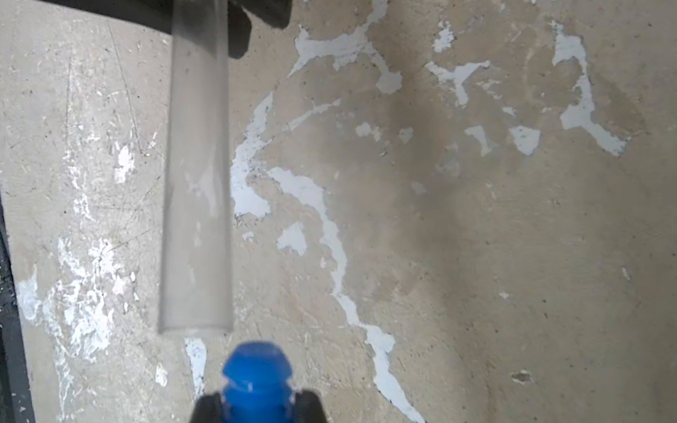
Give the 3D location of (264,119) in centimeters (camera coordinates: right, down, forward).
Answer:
(-4.0, -4.6, 24.9)

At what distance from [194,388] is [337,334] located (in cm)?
7.9

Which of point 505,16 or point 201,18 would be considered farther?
point 505,16

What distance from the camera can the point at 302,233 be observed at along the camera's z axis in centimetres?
25.4

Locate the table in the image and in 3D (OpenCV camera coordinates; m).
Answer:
(603, 319), at (0.126, 0.047, 0.273)

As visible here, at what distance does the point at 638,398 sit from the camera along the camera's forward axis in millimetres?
276

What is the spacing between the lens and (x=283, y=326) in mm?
254

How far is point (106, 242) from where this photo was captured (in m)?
0.242

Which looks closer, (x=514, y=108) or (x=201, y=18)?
(x=201, y=18)

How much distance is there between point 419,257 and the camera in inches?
10.28

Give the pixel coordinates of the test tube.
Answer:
(198, 187)

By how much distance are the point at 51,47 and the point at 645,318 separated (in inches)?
13.14

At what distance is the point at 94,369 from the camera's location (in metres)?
0.244

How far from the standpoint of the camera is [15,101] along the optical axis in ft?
0.760

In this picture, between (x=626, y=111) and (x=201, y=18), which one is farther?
(x=626, y=111)

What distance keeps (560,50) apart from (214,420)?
25.0 centimetres

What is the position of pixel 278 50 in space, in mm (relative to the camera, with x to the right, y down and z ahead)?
(-33, -81, 248)

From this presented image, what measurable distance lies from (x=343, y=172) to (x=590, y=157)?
124 millimetres

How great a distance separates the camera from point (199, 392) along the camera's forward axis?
25.1 cm
